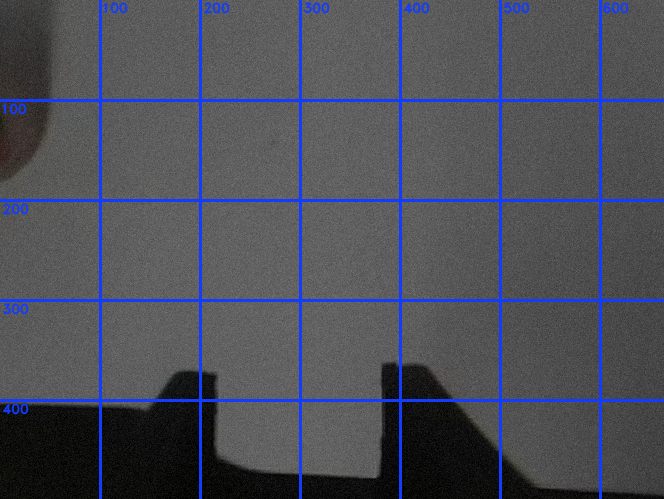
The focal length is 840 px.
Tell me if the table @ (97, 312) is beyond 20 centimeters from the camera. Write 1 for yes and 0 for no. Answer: 1
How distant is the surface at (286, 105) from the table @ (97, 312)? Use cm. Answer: 12.9 centimeters
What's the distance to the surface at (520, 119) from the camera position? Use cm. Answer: 36.9 centimeters
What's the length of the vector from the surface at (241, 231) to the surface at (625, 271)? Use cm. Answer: 16.3 centimeters
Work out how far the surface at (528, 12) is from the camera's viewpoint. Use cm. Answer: 38.3 centimeters
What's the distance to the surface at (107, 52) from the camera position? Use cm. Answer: 42.0 centimeters
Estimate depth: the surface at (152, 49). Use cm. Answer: 41.5 centimeters
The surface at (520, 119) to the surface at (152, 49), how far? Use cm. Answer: 18.1 centimeters
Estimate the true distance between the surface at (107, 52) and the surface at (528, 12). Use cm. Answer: 20.3 centimeters
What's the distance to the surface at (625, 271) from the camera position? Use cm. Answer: 34.3 centimeters
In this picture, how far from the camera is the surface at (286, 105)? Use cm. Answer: 39.3 centimeters
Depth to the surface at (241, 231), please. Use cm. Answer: 37.9 centimeters
